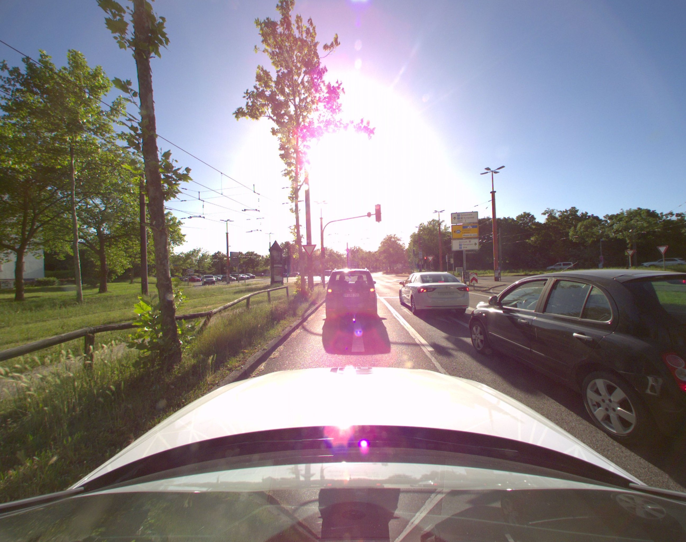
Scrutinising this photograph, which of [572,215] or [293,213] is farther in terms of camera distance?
[572,215]

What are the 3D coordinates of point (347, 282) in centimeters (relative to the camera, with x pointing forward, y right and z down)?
(991, -1, 48)

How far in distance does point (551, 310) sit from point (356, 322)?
508 centimetres

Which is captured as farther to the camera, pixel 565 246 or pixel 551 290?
pixel 565 246

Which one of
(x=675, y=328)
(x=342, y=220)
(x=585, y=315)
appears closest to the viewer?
(x=675, y=328)

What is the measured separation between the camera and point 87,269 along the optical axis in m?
35.7

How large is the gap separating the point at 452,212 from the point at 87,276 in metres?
46.8

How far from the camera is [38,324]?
820cm

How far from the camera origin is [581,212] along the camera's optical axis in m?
61.2

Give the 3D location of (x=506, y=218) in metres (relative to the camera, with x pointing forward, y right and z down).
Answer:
(63.27, 39.02, -12.27)

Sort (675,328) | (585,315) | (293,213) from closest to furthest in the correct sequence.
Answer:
(675,328) < (585,315) < (293,213)

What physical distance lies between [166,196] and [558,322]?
17.6 feet

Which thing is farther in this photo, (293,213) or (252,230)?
(252,230)

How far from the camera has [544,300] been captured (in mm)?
3305

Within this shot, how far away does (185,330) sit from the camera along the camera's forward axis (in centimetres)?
389

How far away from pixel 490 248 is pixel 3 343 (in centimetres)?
7166

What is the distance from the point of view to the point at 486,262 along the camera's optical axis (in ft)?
213

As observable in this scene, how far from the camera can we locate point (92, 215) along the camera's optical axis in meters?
23.0

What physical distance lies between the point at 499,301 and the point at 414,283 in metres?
4.64

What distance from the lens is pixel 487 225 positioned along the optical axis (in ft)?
210

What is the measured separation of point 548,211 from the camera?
62996 millimetres

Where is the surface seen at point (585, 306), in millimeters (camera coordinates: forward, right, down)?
(3047, 2821, 436)

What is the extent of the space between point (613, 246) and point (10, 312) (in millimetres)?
83538
